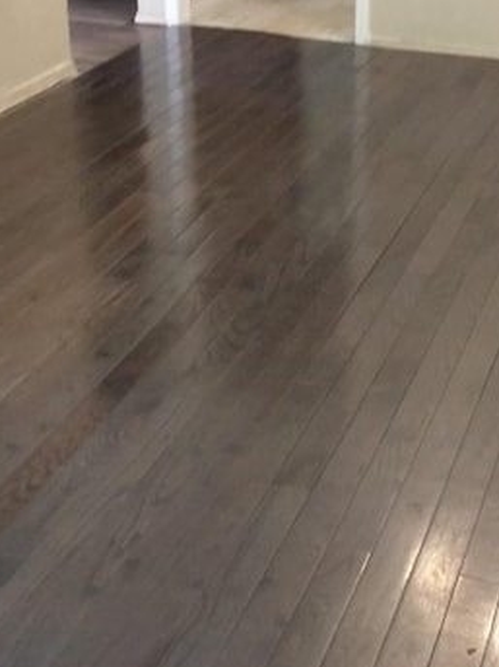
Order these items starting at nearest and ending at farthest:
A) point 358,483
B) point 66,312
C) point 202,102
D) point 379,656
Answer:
point 379,656 < point 358,483 < point 66,312 < point 202,102

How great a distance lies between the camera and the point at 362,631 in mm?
1997

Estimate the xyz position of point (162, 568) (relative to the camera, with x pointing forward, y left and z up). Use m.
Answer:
(2.16, 0.15, -0.40)

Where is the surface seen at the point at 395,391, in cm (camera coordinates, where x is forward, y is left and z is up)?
(266, -32, -13)

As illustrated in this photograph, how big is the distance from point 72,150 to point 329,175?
0.87 m

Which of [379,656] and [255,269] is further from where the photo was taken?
[255,269]

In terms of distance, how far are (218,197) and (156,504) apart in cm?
155

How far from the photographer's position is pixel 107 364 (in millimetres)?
2791

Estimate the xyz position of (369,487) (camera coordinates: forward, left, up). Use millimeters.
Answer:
(2352, -232, -293)

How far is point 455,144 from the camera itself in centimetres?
410

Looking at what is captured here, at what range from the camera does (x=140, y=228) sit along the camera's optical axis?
3478 millimetres

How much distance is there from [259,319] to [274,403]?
0.39 m

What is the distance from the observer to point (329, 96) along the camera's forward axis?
462 centimetres

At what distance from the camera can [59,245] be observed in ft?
11.1

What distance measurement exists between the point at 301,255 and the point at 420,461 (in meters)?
1.01

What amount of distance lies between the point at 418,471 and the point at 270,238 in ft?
3.85

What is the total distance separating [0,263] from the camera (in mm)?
3309

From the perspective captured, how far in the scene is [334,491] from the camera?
2.34m

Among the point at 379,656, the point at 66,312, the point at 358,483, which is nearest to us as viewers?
the point at 379,656

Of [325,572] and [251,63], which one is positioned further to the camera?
[251,63]

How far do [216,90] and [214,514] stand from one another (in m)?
2.70

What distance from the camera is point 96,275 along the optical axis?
321 cm

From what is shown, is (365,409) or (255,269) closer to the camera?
(365,409)
